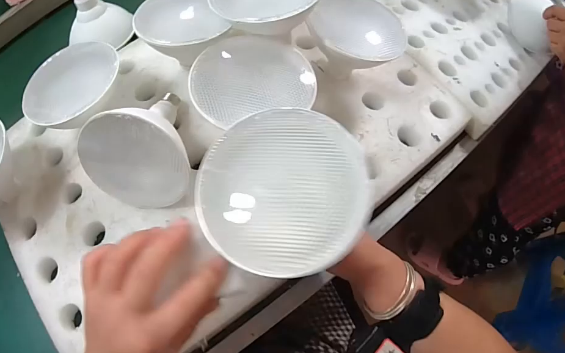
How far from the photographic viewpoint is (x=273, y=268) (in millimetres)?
237

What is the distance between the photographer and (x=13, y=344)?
327mm

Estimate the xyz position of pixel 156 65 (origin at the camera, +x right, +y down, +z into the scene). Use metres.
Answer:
(-0.159, -0.147, 0.453)

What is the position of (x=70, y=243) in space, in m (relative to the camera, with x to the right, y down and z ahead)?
(-0.226, 0.067, 0.350)

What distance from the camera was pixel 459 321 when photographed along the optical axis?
0.30 metres

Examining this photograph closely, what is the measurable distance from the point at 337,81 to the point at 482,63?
24.4 cm

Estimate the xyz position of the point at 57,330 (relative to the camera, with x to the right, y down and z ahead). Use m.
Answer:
(-0.229, 0.152, 0.309)

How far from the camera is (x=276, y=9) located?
0.36m

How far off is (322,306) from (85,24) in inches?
22.64

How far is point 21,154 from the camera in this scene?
386 mm

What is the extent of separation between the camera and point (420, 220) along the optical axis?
4.038ft

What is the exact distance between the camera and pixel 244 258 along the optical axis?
24.3 cm

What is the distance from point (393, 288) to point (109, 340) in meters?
0.23

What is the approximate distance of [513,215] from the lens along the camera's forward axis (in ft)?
2.14

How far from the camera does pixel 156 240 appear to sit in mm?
238
